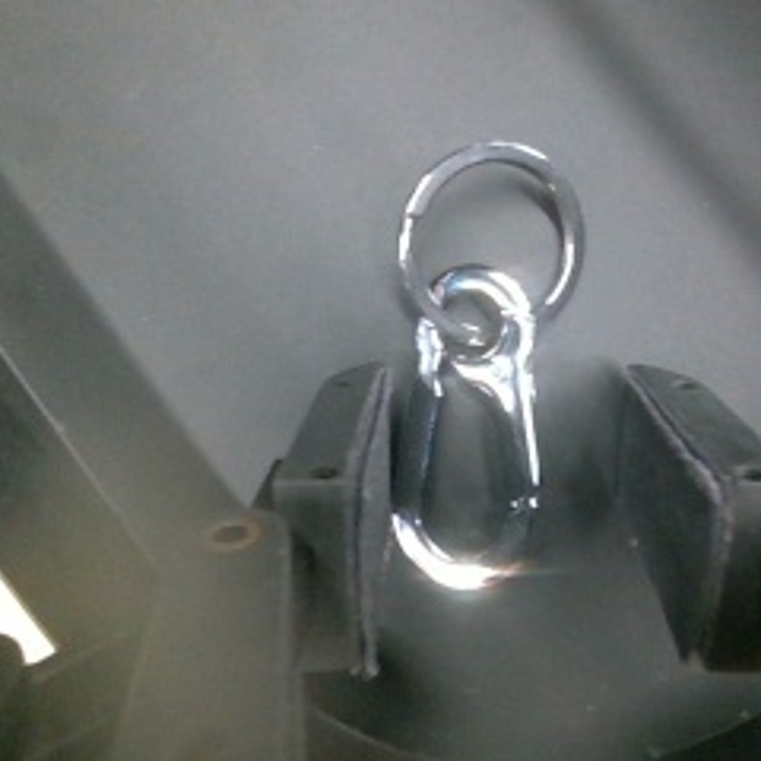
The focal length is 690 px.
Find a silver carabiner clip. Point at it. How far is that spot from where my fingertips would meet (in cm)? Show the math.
Where the fingertips would meet: pixel (500, 420), depth ≈ 11.2 cm
Silver carabiner clip: pixel (477, 353), depth ≈ 11.4 cm
Forward = object depth - fingertip depth = 11.4 - 11.2 = 0.2 cm
Right of the fingertips ≈ -0.4 cm
Down from the fingertips ≈ -1.1 cm
Distance = √(forward² + right² + down²) = √(0.2² + (-0.4)² + (-1.1)²) = 1.2 cm
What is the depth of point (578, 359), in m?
0.114
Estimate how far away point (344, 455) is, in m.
0.074
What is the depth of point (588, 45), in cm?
11.3
